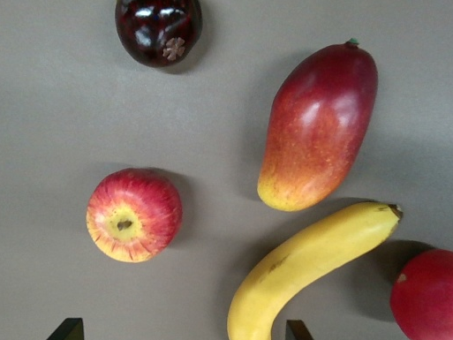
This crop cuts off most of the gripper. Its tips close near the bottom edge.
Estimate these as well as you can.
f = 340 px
- What's the lateral misalignment of the banana at pixel (351,231) relative to the jaws? Tell me briefly.
- It comes to 0.119 m to the right.
- Say whether the small red apple at pixel (437,302) is left of the gripper.
- no
- How far forward is the banana at pixel (351,231), measured from the fingertips along where the gripper points? Tell me briefly.
- 0.095 m or so.
- I'd like to know the vertical offset, gripper frame, from my fingers' line to the banana at pixel (351,231). Tell me briefly.
- Approximately 0.037 m up.
